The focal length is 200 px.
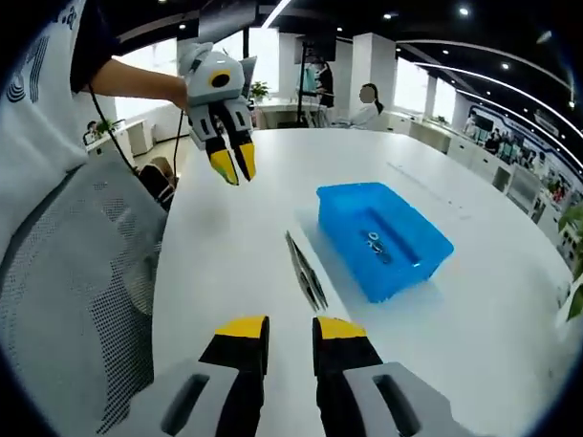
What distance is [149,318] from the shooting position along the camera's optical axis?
193 millimetres

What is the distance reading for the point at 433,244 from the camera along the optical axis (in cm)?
21.8

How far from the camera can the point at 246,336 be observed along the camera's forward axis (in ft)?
0.26

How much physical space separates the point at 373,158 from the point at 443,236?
1.451 ft

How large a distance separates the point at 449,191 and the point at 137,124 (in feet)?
14.47

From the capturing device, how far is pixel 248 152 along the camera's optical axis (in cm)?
24.9

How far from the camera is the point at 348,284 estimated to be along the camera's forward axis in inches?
8.50

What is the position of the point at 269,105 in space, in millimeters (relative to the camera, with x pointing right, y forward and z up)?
(-258, 2136, 1349)

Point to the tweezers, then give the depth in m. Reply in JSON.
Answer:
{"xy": [305, 270], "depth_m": 0.232}

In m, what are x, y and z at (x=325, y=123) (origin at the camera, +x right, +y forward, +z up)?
(0.440, 2.419, 1.244)

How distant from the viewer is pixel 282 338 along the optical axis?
0.16m

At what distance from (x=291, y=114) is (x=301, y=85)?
2.287 ft

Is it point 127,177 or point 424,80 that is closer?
point 127,177

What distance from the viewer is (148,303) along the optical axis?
209 mm

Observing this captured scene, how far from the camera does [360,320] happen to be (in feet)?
0.58

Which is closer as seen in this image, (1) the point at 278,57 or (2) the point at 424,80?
(1) the point at 278,57

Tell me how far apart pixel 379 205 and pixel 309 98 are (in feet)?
7.77

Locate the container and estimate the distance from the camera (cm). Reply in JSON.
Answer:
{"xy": [398, 273], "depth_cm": 16.3}

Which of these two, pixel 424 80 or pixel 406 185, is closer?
pixel 406 185
